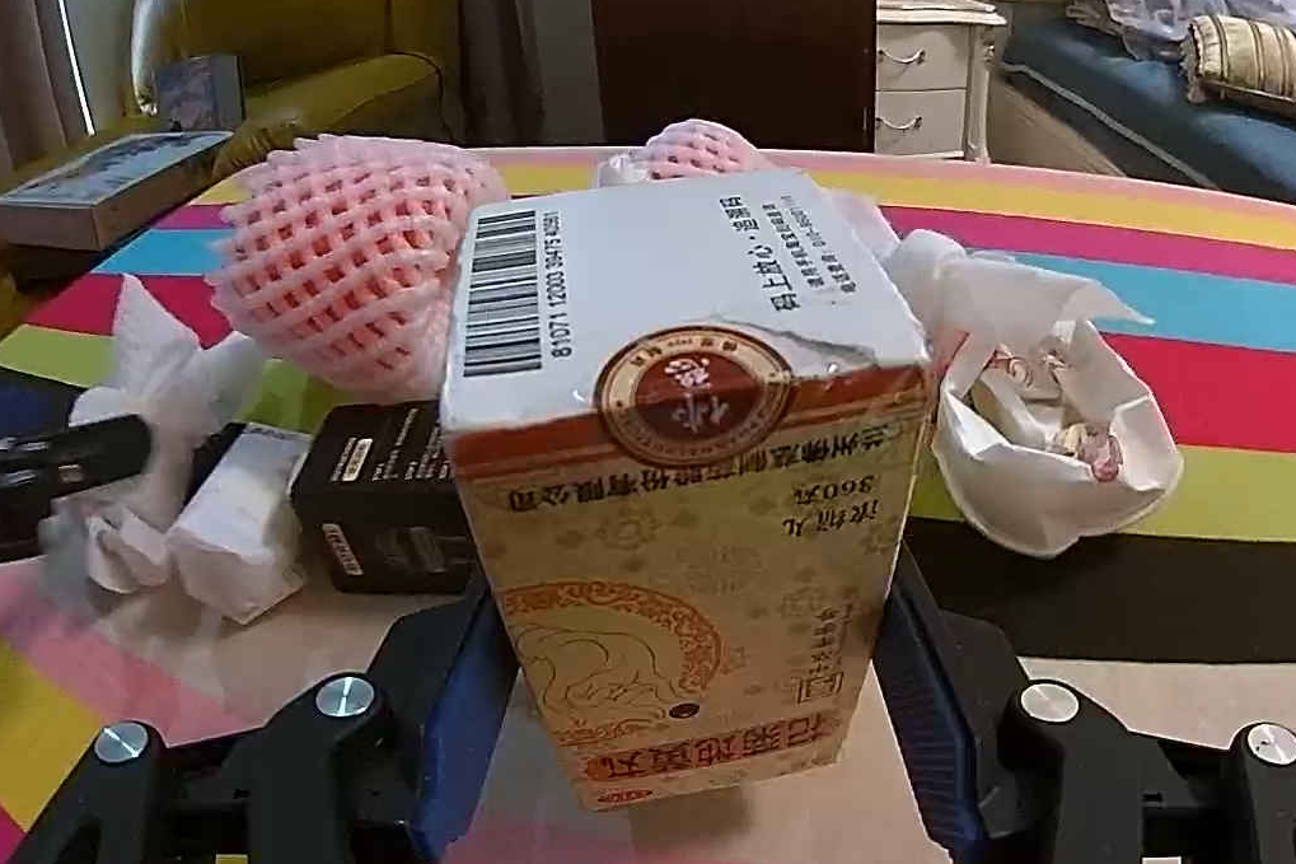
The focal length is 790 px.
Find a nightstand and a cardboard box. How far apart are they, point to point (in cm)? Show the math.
Nightstand: at (932, 36), depth ≈ 148.5 cm
Cardboard box: at (686, 386), depth ≈ 7.4 cm
Difference across the image ≈ 82.9 cm
Depth difference = 148.5 - 7.4 = 141.1 cm
Total distance = √(difference across the image² + depth difference²) = √(82.9² + 141.1²) = 163.7 cm
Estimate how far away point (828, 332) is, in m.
0.080
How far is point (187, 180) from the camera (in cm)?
108.6
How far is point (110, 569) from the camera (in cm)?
18.8
